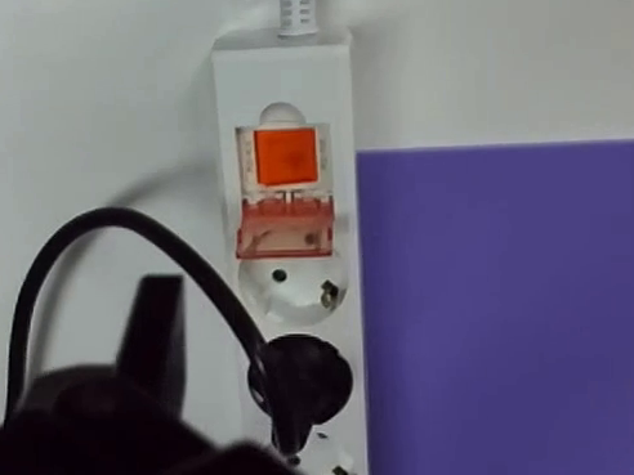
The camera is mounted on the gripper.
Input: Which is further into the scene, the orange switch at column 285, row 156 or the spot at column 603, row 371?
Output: the spot at column 603, row 371
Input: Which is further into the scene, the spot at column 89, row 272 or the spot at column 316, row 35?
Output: the spot at column 89, row 272
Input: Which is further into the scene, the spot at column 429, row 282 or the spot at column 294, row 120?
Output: the spot at column 429, row 282
